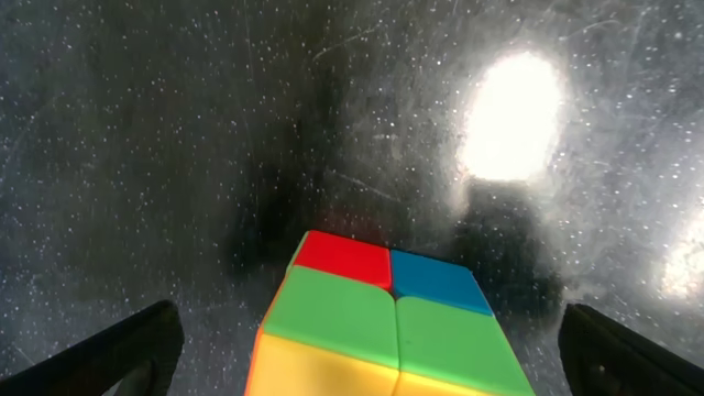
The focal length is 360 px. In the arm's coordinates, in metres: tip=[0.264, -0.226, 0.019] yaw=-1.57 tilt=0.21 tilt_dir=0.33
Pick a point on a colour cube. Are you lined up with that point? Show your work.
Colour cube: pixel (380, 328)
Spot straight below the gripper: (355, 281)
Error right in the picture ≈ 0.008 m
Error up in the picture ≈ 0.014 m, after correcting for the viewing angle (in raw pixels, the point is below the landing spot)
Picture right, in the arm's axes = (cos(yaw), sin(yaw)) = (cos(-1.57), sin(-1.57)) = (0.001, -1.000)
Picture up, in the arm's axes = (-sin(yaw), cos(yaw)) = (1.000, 0.001)
Move = error right × picture right + error up × picture up = 0.008 × (0.001, -1.000) + 0.014 × (1.000, 0.001) = (0.014, -0.008) m
Goal = tip + move = (0.264, -0.226) + (0.014, -0.008) = (0.278, -0.234) m
Distance to move = √(0.014² + (-0.008)²) = 0.016 m
Lined up (within 0.02 m)? 0.016 < 0.02, so yes
